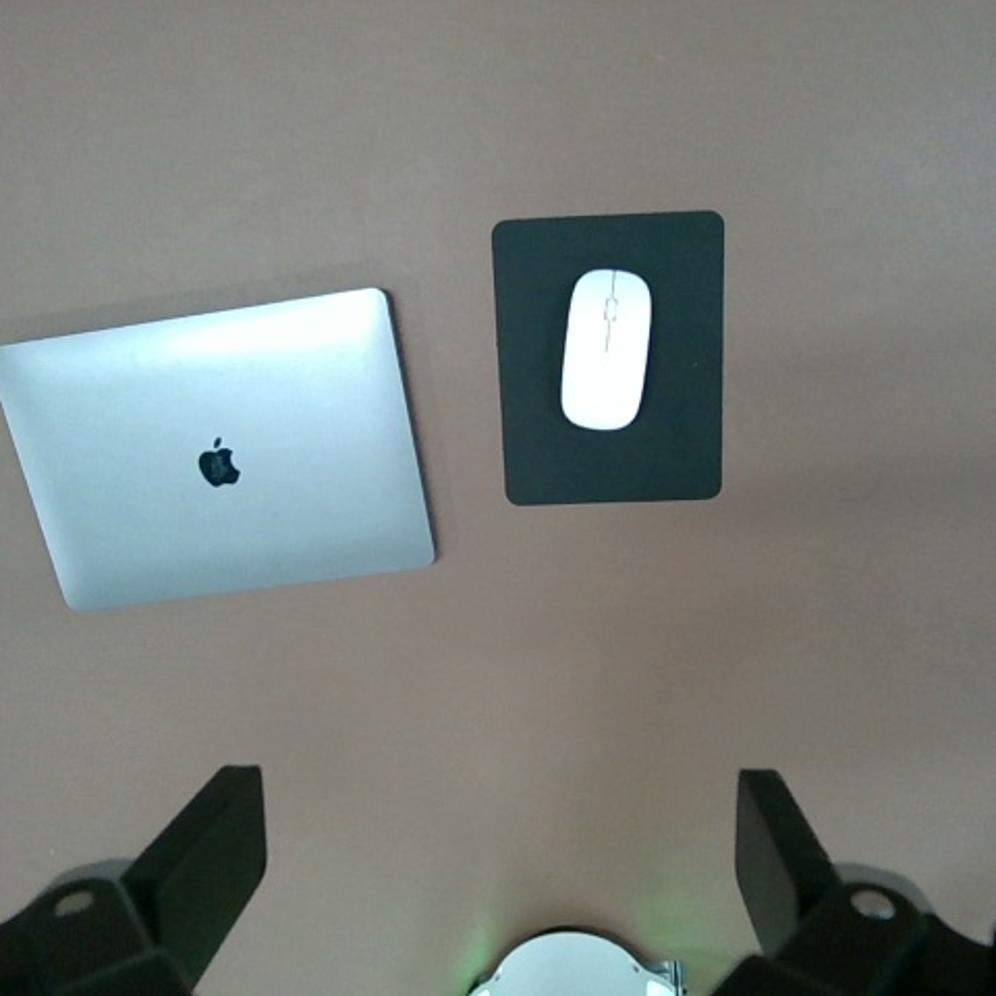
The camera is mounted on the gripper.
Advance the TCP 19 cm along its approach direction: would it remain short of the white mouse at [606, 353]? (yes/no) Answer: yes
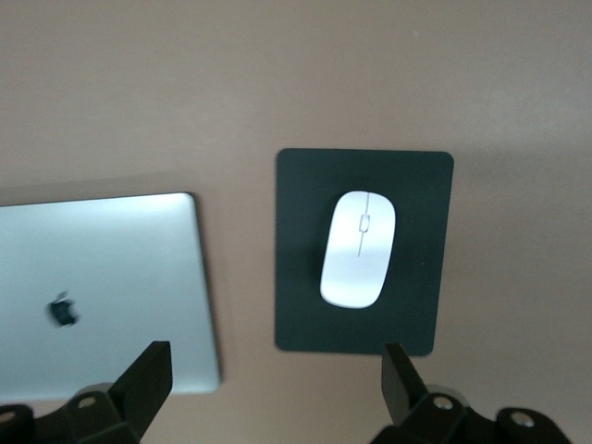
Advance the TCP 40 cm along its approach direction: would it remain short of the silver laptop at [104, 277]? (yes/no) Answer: no
